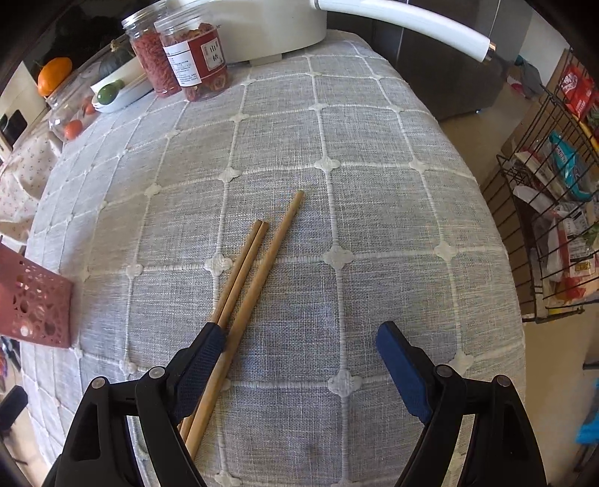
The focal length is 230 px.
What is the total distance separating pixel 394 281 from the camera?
0.12 metres

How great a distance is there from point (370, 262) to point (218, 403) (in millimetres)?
119

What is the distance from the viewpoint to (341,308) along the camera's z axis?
0.12 m

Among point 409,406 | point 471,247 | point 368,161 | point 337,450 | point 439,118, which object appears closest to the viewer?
point 409,406

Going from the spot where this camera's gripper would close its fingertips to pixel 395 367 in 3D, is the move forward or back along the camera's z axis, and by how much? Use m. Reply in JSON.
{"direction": "back", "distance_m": 0.042}

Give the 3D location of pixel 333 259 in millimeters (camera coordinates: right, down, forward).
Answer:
(18, -2, 129)

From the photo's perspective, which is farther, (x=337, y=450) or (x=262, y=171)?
(x=262, y=171)

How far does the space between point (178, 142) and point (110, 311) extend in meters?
0.16

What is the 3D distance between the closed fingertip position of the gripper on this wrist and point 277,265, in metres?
0.04

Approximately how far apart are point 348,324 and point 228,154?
0.15 metres

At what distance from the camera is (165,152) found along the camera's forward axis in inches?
6.66

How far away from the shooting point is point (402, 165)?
0.481ft

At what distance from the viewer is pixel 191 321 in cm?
12.4

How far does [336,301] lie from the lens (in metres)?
0.12

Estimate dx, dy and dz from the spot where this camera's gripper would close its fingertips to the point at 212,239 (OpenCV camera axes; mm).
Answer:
(-58, -52, 10)

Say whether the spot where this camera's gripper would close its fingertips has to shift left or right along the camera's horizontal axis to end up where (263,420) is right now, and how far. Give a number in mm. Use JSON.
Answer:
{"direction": "left", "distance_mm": 22}

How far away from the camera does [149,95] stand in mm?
216

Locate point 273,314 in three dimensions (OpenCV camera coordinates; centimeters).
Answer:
(-1.5, 2.7, 12.2)

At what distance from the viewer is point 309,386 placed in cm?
10.9

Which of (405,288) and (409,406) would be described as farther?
(405,288)

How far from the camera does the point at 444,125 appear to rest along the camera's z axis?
0.56 meters

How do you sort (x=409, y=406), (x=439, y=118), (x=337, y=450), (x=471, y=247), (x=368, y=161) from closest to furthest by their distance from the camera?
(x=409, y=406), (x=337, y=450), (x=471, y=247), (x=368, y=161), (x=439, y=118)

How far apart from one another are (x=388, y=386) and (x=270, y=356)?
6.6cm

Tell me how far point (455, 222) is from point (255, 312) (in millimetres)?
141

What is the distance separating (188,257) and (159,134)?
15.6 centimetres

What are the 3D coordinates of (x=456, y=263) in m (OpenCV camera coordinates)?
(0.097, 0.000, 0.122)

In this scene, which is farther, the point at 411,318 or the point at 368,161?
the point at 368,161
